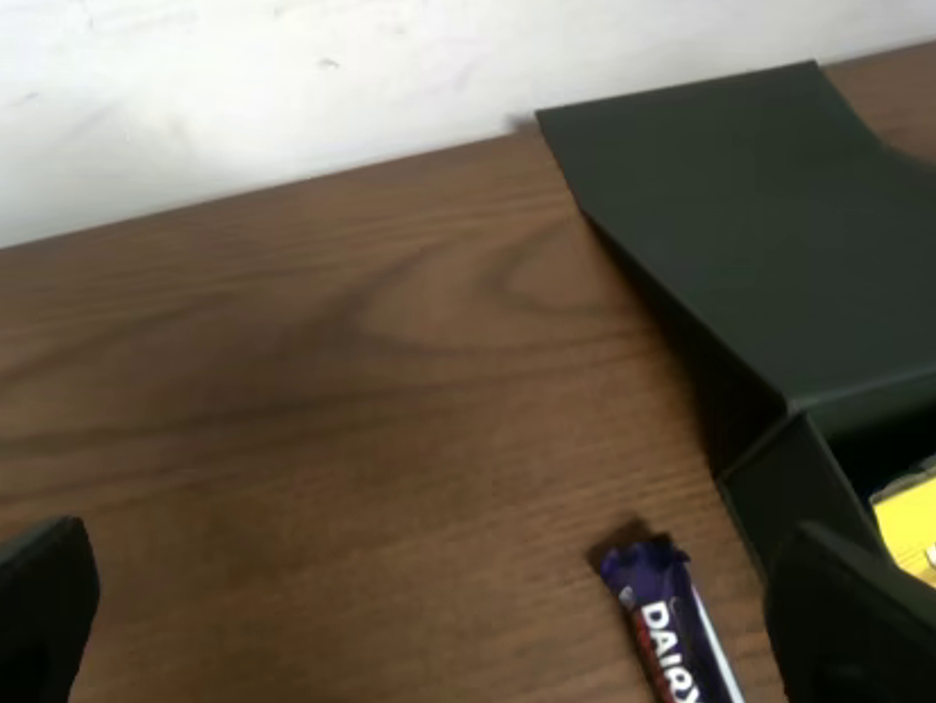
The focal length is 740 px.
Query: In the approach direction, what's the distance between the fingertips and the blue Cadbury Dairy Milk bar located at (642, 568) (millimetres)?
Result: 149 mm
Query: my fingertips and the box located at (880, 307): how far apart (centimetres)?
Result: 29.6 cm
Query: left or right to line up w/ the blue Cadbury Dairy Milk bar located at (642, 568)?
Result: right
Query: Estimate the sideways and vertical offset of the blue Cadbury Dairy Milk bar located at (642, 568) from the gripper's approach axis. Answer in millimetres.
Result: right 88 mm, down 157 mm
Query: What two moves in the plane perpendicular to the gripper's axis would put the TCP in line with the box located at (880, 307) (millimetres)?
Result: right 196 mm, down 70 mm
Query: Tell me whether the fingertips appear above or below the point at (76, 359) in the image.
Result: below
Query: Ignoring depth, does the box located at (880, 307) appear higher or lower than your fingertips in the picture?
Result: higher
